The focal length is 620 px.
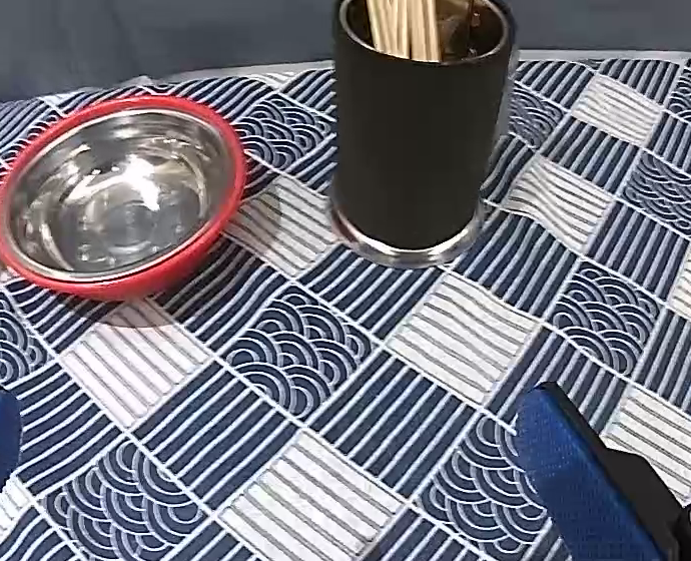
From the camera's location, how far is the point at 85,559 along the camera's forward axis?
11.82 inches

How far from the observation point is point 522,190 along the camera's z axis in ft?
1.501

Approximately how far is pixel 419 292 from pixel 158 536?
226 millimetres

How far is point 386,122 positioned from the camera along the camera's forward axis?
33.8 centimetres

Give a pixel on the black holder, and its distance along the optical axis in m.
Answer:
(419, 145), 0.345 m

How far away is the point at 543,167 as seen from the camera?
0.479 meters

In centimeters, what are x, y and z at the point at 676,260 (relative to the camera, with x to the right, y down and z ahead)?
(25.7, -0.9, 42.8)

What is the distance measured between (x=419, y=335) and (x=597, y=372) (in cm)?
12.1

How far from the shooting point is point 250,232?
43.3cm

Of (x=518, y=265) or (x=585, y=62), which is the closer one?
(x=518, y=265)

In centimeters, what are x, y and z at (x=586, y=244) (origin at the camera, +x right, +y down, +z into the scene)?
(18.0, -2.3, 43.6)

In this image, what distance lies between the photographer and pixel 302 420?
358mm

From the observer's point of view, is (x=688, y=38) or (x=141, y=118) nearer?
(x=141, y=118)

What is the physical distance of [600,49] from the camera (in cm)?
56.5

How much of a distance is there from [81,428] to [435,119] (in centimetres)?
27.8

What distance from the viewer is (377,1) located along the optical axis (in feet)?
1.138

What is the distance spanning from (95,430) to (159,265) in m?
0.111
